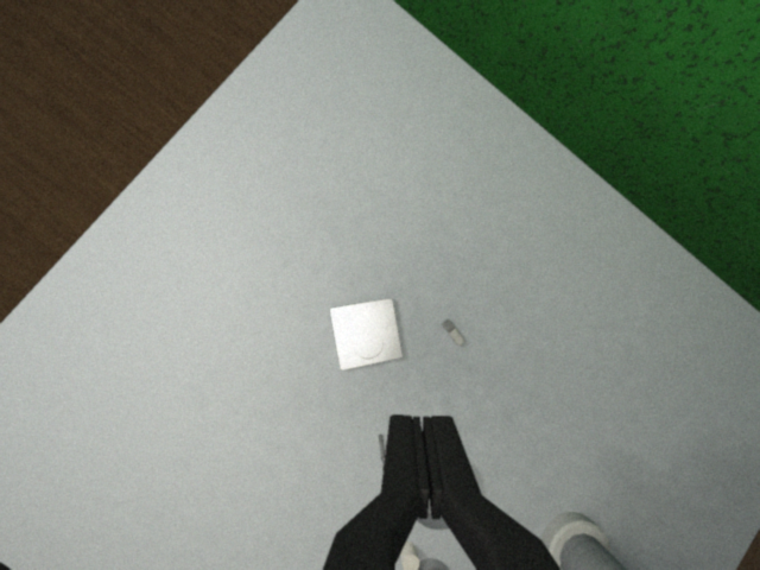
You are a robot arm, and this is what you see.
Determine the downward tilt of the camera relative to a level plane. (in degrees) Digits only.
84

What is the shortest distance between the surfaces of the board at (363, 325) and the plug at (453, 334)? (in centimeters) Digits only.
6.1

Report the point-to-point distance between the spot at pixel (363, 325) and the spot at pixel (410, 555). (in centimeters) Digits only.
29.1

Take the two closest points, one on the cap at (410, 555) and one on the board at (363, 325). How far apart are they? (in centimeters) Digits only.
24.0

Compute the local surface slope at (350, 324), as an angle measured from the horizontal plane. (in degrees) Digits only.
0

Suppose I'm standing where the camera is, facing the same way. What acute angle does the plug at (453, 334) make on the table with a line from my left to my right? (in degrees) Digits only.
52

